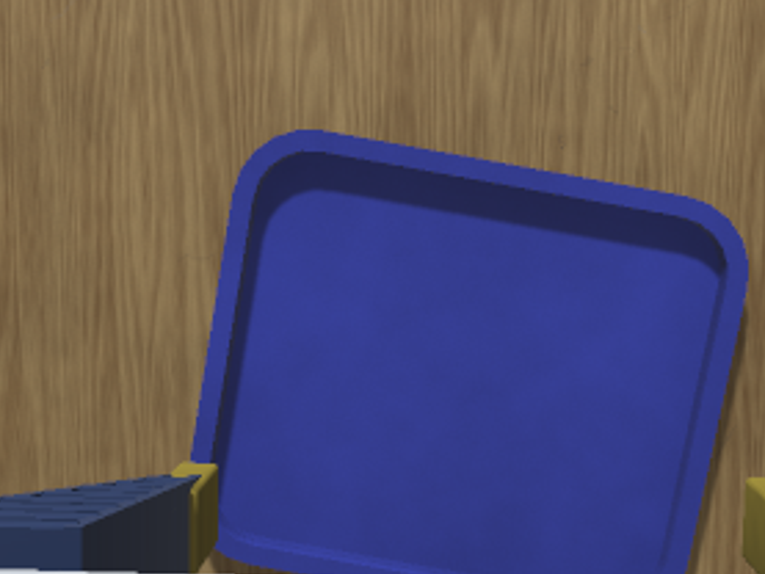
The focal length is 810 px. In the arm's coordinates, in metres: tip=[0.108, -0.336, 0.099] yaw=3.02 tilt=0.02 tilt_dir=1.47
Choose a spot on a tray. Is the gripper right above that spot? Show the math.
Tray: pixel (462, 368)
Spot straight below the gripper: (459, 371)
Offset right in the picture ≈ 0.001 m
Offset up in the picture ≈ 0.001 m
Picture right, in the arm's axes = (cos(yaw), sin(yaw)) = (cos(3.02), sin(3.02)) = (-0.993, 0.121)
Picture up, in the arm's axes = (-sin(yaw), cos(yaw)) = (-0.121, -0.993)
Move = offset right * picture right + offset up * picture up = 0.001 * (-0.993, 0.121) + 0.001 * (-0.121, -0.993) = (-0.001, -0.001) m
Target = tip + move = (0.108, -0.336) + (-0.001, -0.001) = (0.107, -0.337) m
Distance to move = sqrt((-0.001)^2 + (-0.001)^2) = 0.001 m
Lined up (within 0.02 m)? 0.001 < 0.02, so yes
